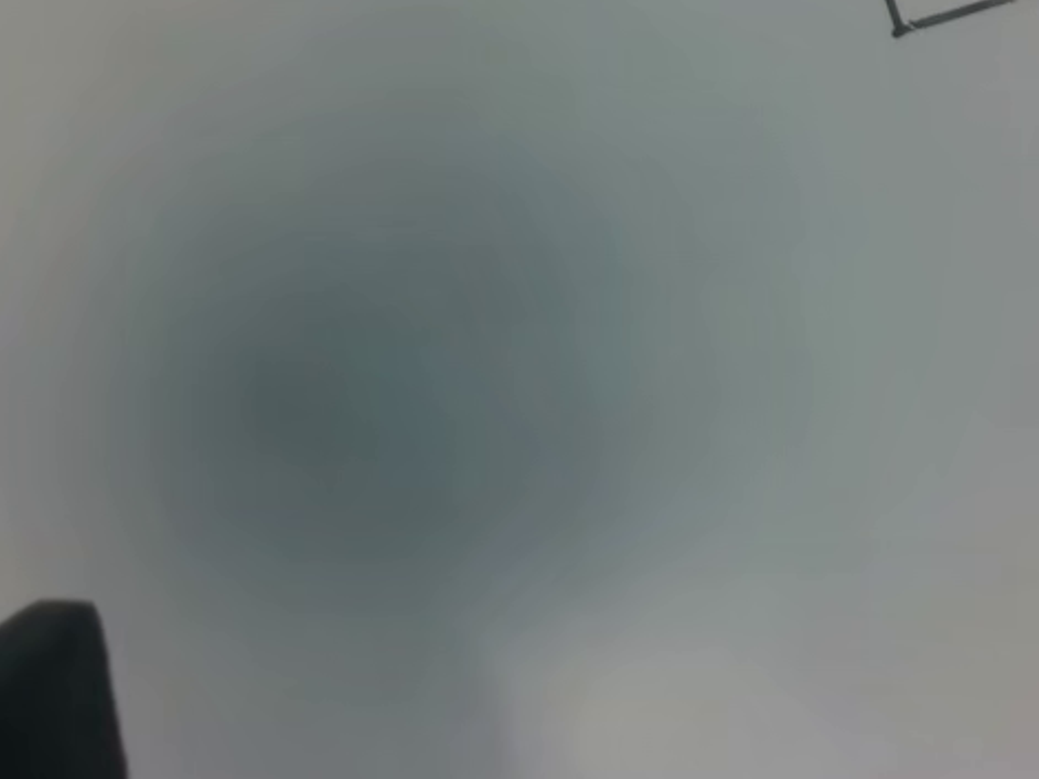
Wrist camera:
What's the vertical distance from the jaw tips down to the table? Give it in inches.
9.4 inches
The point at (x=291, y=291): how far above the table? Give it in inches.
0.0 inches
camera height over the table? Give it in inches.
14.3 inches
